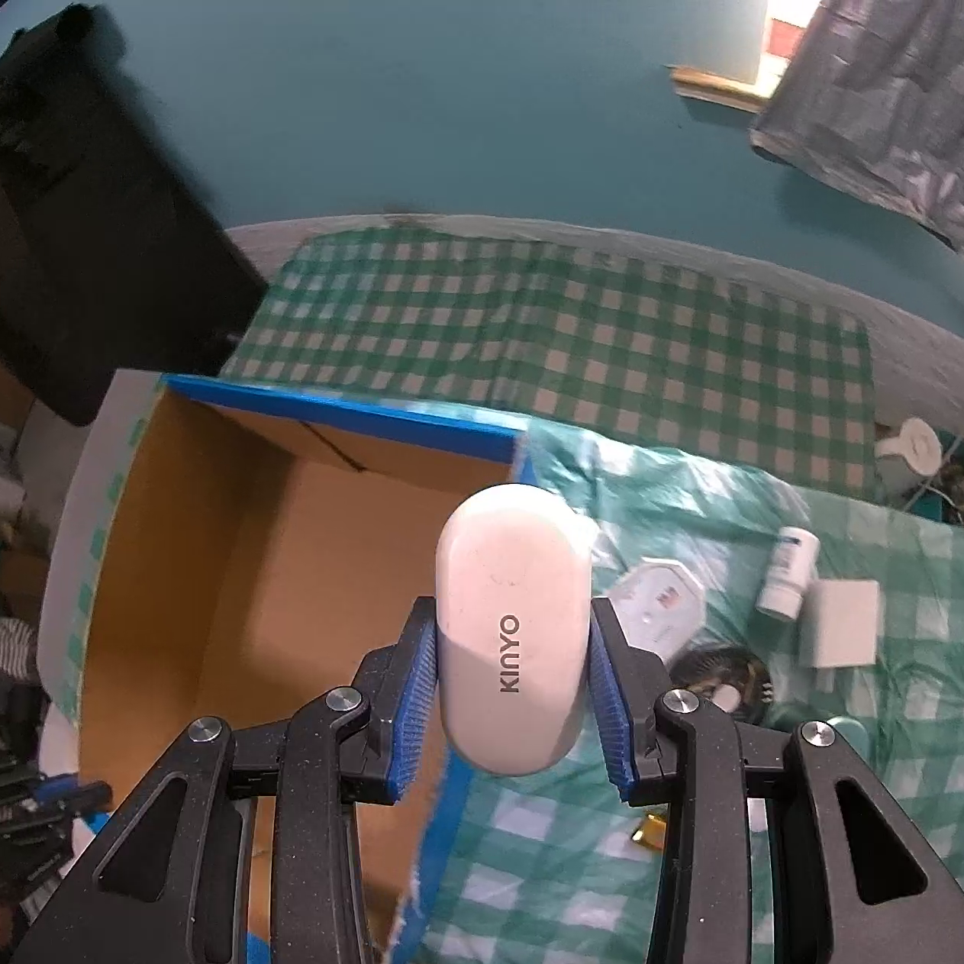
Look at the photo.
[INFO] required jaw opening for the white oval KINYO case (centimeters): 3.4
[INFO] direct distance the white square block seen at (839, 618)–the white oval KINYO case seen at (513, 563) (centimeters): 22.0
